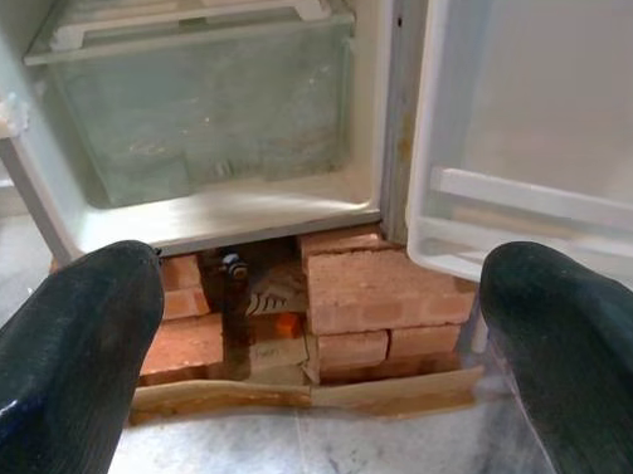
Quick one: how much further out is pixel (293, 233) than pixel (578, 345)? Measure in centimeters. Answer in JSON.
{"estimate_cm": 62.1}
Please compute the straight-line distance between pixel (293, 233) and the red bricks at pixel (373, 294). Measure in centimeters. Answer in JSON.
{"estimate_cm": 13.5}
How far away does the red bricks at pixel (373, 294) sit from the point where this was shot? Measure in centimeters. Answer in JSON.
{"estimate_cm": 65.0}
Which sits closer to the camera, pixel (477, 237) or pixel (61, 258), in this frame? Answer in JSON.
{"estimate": "pixel (477, 237)"}
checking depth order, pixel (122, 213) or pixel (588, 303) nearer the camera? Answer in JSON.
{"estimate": "pixel (588, 303)"}
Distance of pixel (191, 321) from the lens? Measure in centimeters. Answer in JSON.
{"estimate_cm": 77.6}
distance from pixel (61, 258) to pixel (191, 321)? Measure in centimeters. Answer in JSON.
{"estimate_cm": 22.0}
